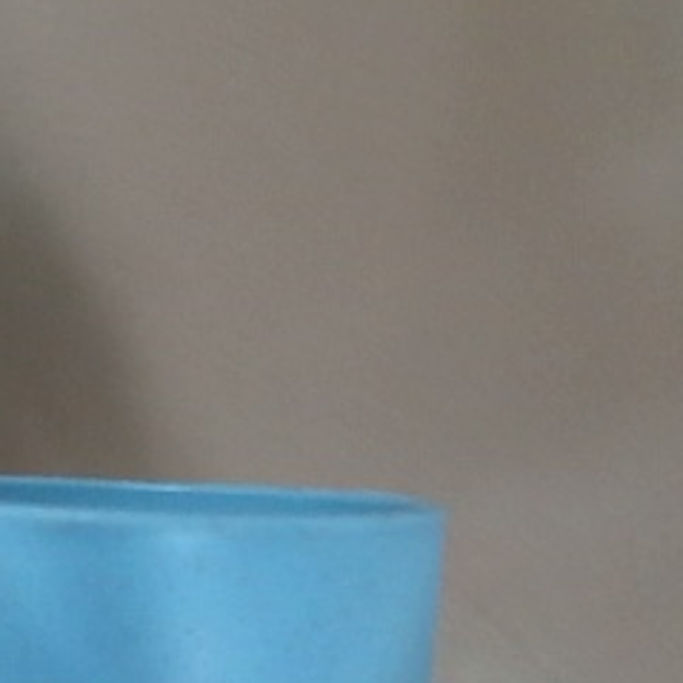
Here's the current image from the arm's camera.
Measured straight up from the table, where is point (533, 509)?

0.000 m.

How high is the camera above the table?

0.312 m.

